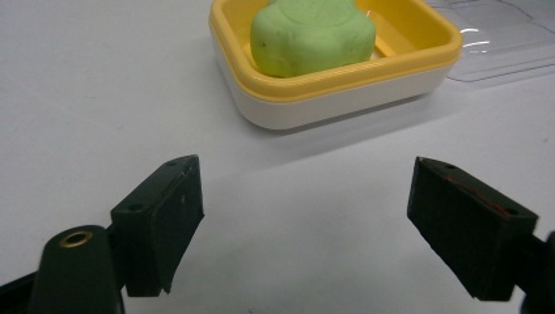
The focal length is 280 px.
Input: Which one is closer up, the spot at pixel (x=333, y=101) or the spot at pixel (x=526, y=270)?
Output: spot at pixel (x=526, y=270)
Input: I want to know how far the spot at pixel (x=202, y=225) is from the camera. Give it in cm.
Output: 12.3
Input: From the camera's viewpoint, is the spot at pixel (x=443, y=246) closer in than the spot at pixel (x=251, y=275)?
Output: yes
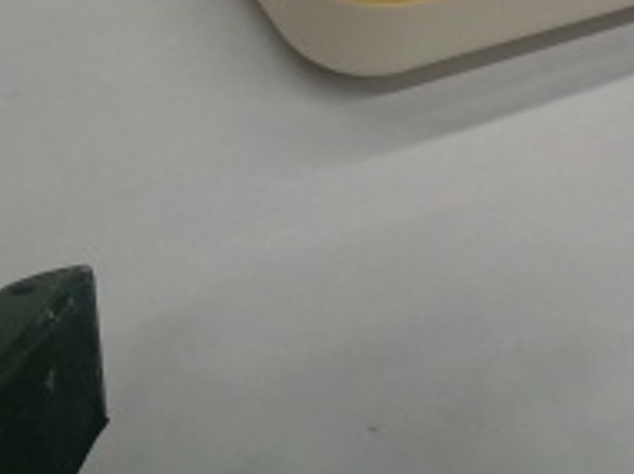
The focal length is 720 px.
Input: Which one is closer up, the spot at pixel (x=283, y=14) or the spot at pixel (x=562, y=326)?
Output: spot at pixel (x=562, y=326)
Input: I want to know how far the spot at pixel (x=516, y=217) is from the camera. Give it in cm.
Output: 15.6
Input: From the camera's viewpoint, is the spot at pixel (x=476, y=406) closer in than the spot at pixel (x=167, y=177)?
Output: yes
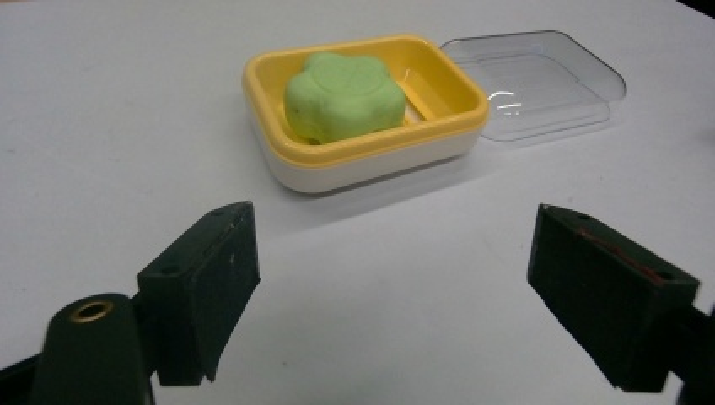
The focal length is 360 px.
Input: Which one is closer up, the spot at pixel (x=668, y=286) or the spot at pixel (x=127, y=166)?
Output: spot at pixel (x=668, y=286)
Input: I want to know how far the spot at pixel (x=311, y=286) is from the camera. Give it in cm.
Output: 16.8
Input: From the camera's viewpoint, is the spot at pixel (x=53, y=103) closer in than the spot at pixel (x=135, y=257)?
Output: no
